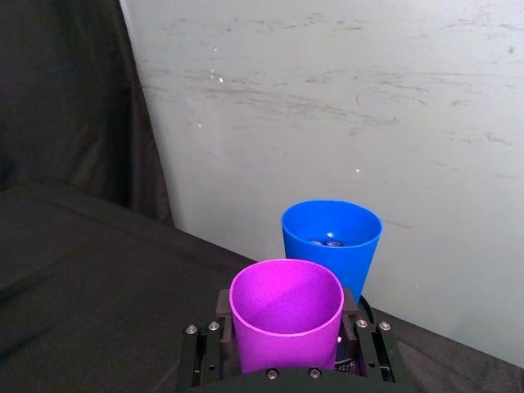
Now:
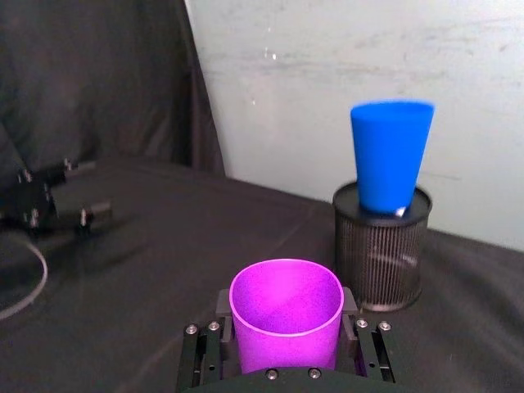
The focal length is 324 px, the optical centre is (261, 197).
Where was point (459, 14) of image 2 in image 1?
[413, 62]
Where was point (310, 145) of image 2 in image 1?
[259, 176]
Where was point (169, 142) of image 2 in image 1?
[103, 164]
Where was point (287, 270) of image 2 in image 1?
moved
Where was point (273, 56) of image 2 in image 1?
[220, 80]
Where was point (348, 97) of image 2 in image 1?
[299, 131]
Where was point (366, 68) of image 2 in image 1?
[317, 104]
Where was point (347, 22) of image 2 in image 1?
[298, 54]
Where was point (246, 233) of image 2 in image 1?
[170, 313]
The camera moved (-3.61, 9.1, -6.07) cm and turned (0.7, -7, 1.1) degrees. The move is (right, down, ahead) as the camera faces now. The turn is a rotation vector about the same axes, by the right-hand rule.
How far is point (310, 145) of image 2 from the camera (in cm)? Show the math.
In image 1: (259, 176)
Lens distortion: small
Corrected for the turn = (259, 176) rotated by (-0.7, 7, -1.1) degrees = (298, 180)
Disparity in y = 180 - 145 = 35 px
Pixels from centre = 180 - 197 = -17 px
Depth = (focal length * move down - pixels from centre * move ahead) / disparity = (324 * 9.1 - (-17) * (-6.07)) / 35 = (2948.4 - 103.19) / 35 = 2845.21 / 35 = 81.3 cm
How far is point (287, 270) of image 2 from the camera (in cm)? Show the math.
In image 1: it moved, so can't triangulate
Estimated depth: about 16.2 cm
